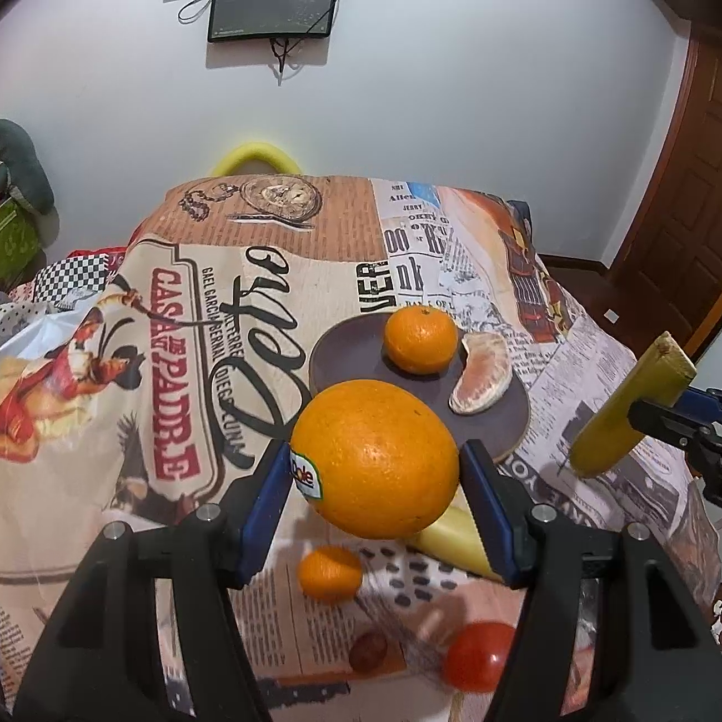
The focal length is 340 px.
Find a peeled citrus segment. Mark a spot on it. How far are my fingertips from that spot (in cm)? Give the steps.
Where the fingertips would meet: pixel (377, 447), depth ≈ 13.1 cm
Peeled citrus segment: pixel (480, 381), depth ≈ 28.8 cm
Forward = object depth - fingertip depth = 28.8 - 13.1 = 15.7 cm
Right of the fingertips ≈ 8.9 cm
Down from the fingertips ≈ -1.5 cm
Straight-line distance = √(forward² + right² + down²) = √(15.7² + 8.9² + (-1.5)²) = 18.1 cm
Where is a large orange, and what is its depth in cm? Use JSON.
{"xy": [375, 459], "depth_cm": 9.6}
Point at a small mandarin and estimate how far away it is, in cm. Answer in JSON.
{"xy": [330, 572], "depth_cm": 15.8}
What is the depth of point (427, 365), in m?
0.289
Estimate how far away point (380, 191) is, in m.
0.536
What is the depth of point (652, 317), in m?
1.548
